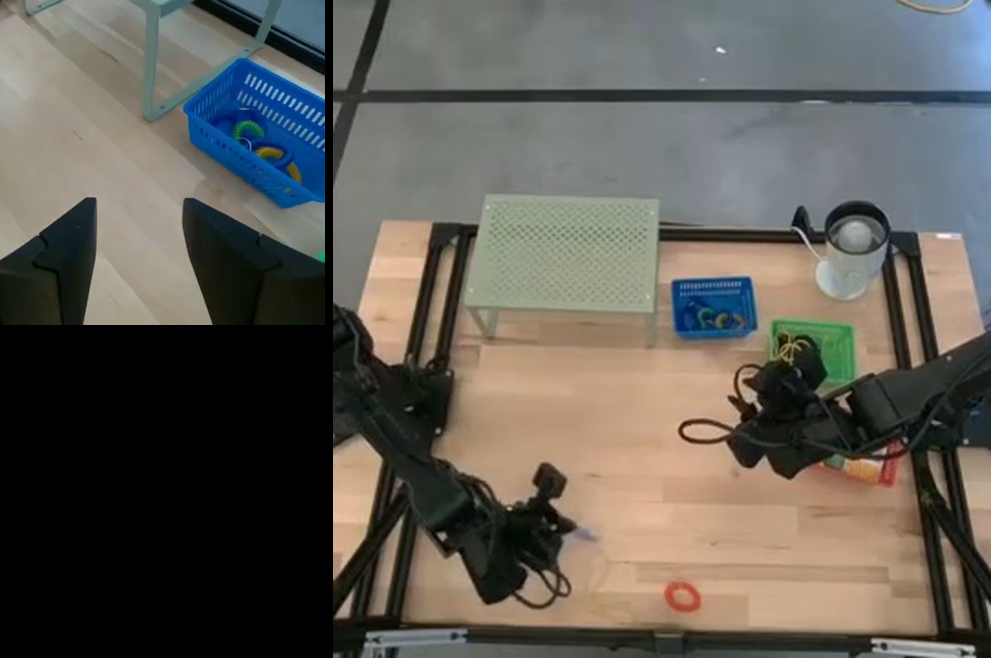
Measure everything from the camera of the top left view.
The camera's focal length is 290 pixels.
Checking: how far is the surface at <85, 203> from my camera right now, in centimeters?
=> 9 centimeters
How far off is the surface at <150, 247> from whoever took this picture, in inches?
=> 11 inches
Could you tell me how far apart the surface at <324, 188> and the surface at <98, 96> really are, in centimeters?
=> 27 centimeters
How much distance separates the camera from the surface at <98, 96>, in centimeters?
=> 38 centimeters
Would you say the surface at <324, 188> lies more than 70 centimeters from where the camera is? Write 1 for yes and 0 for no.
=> 0
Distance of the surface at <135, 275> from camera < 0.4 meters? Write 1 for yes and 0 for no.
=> 1
